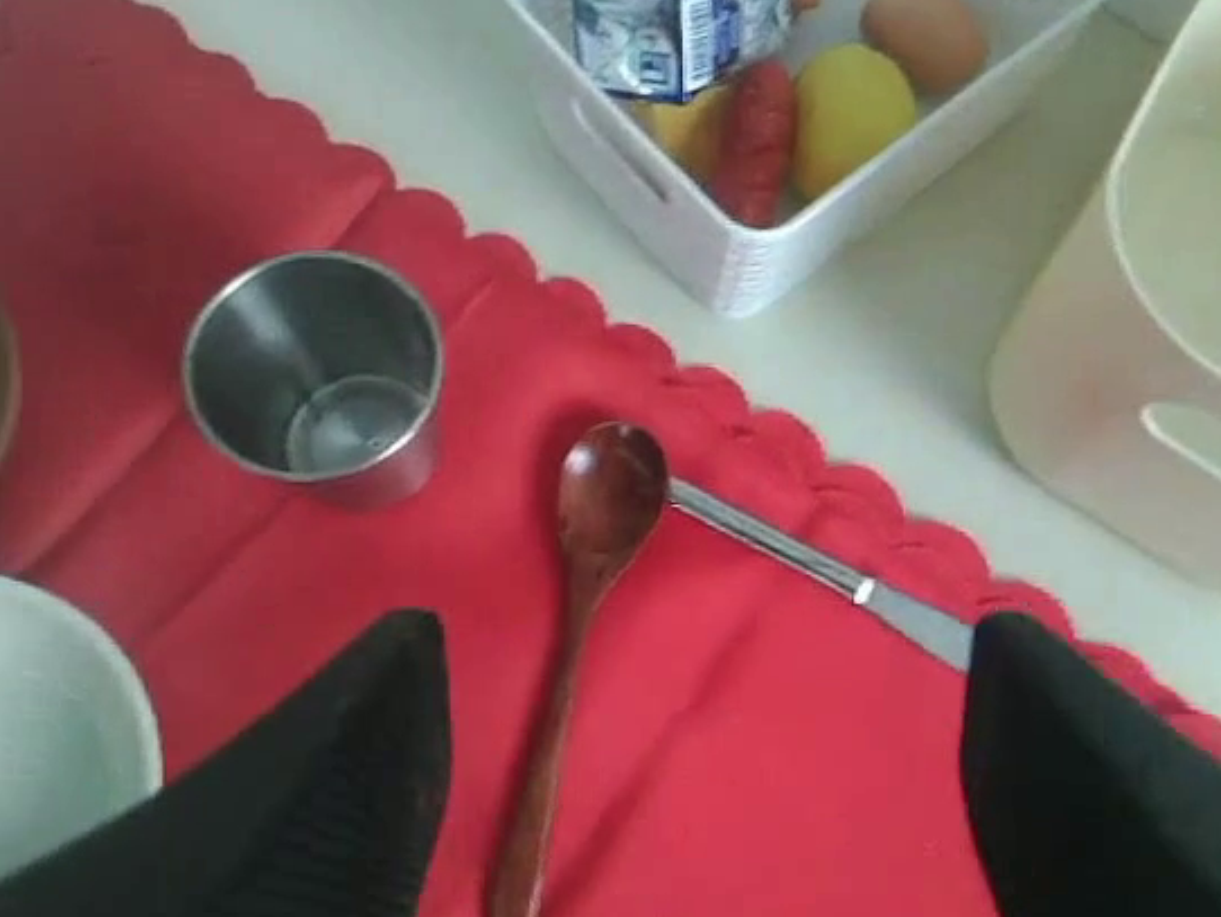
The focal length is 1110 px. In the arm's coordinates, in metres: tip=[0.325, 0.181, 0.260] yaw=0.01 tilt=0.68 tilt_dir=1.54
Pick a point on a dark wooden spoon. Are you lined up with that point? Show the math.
Dark wooden spoon: pixel (613, 469)
Where the gripper would land if lowered vertically: (661, 731)
Gap right in the picture ≈ -0.020 m
Gap up in the picture ≈ 0.091 m
Picture right, in the arm's axes = (cos(yaw), sin(yaw)) = (cos(0.01), sin(0.01)) = (1.000, 0.010)
Picture up, in the arm's axes = (-sin(yaw), cos(yaw)) = (-0.010, 1.000)
Move = gap right × picture right + gap up × picture up = -0.020 × (1.000, 0.010) + 0.091 × (-0.010, 1.000) = (-0.021, 0.091) m
Goal = tip + move = (0.325, 0.181) + (-0.021, 0.091) = (0.304, 0.272) m
Length of the move = √((-0.021)² + 0.091²) = 0.093 m
Lined up (within 0.02 m)? 0.093 ≥ 0.02, so no
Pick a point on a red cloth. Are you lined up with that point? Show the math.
Red cloth: pixel (764, 807)
Where the gripper would land if lowered vertically: (661, 731)
Gap right in the picture ≈ 0.037 m
Gap up in the picture ≈ -0.024 m
Picture right, in the arm's axes = (cos(yaw), sin(yaw)) = (cos(0.01), sin(0.01)) = (1.000, 0.010)
Picture up, in the arm's axes = (-sin(yaw), cos(yaw)) = (-0.010, 1.000)
Move = gap right × picture right + gap up × picture up = 0.037 × (1.000, 0.010) + (-0.024) × (-0.010, 1.000) = (0.037, -0.024) m
Goal = tip + move = (0.325, 0.181) + (0.037, -0.024) = (0.362, 0.157) m
Length of the move = √(0.037² + (-0.024)²) = 0.044 m
Lined up (within 0.02 m)? 0.044 ≥ 0.02, so no
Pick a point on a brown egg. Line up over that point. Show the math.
Brown egg: pixel (920, 25)
Where the gripper would land if lowered vertically: (661, 731)
Gap right in the picture ≈ 0.104 m
Gap up in the picture ≈ 0.289 m
Picture right, in the arm's axes = (cos(yaw), sin(yaw)) = (cos(0.01), sin(0.01)) = (1.000, 0.010)
Picture up, in the arm's axes = (-sin(yaw), cos(yaw)) = (-0.010, 1.000)
Move = gap right × picture right + gap up × picture up = 0.104 × (1.000, 0.010) + 0.289 × (-0.010, 1.000) = (0.101, 0.290) m
Goal = tip + move = (0.325, 0.181) + (0.101, 0.290) = (0.426, 0.471) m
Length of the move = √(0.101² + 0.290²) = 0.307 m
Lined up before moving (within 0.02 m)? 0.307 ≥ 0.02, so no
